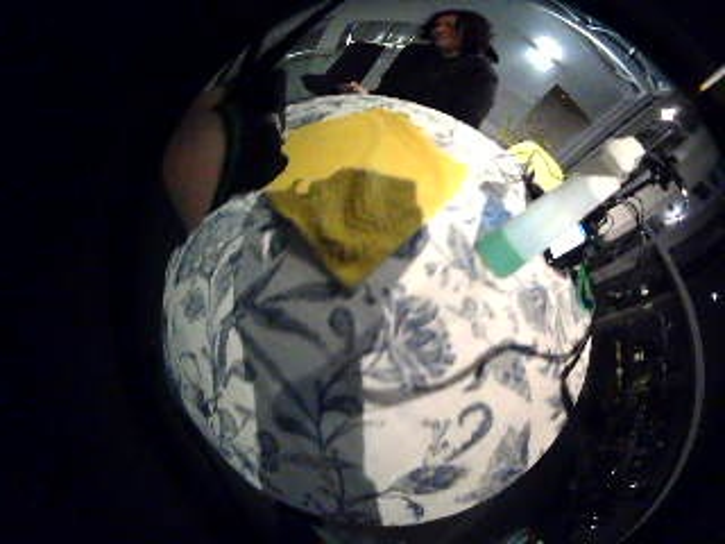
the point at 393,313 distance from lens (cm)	14.8
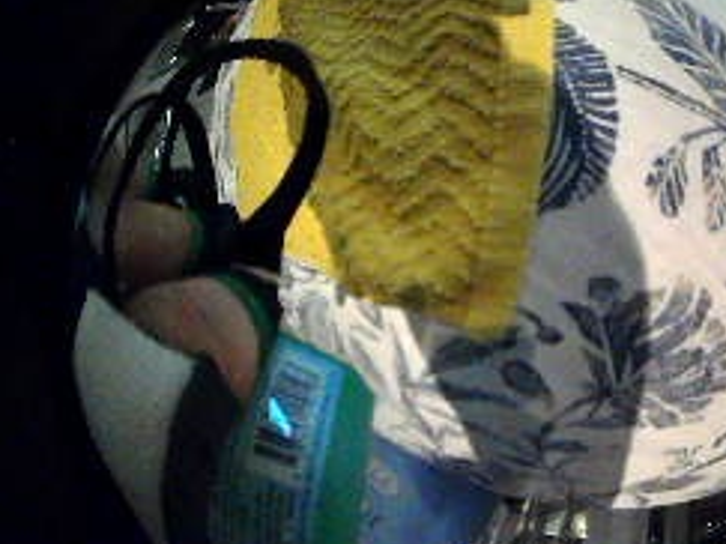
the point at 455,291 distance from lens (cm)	9.0
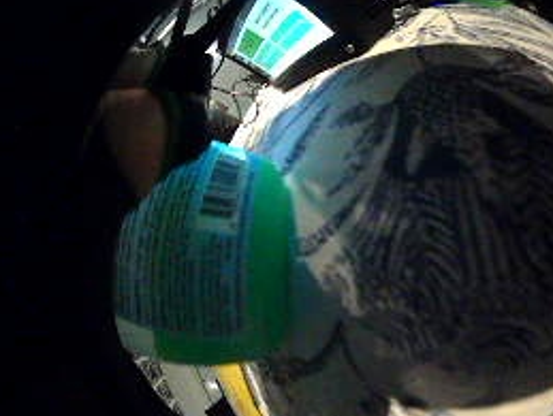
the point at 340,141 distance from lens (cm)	5.2
